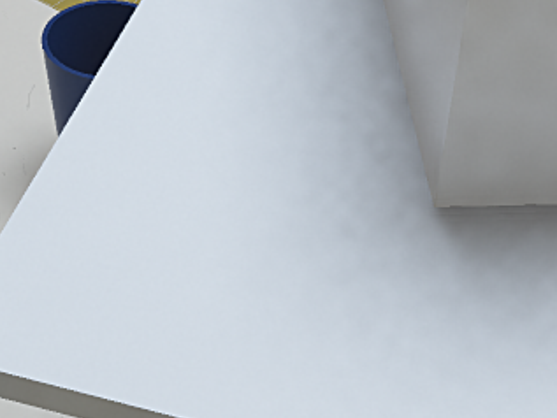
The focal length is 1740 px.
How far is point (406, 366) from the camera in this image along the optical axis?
25.7 cm

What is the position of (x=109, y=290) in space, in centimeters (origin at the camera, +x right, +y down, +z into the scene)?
(-2.6, 1.2, 26.5)

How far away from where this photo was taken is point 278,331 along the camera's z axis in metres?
0.261

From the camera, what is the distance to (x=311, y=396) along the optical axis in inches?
9.91

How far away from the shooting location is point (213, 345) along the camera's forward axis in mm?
258

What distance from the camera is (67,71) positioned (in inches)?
37.91

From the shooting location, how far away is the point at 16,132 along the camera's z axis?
3.564 ft

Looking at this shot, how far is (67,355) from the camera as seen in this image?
255mm

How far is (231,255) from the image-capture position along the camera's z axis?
10.72 inches

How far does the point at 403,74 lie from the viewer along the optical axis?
0.306 metres
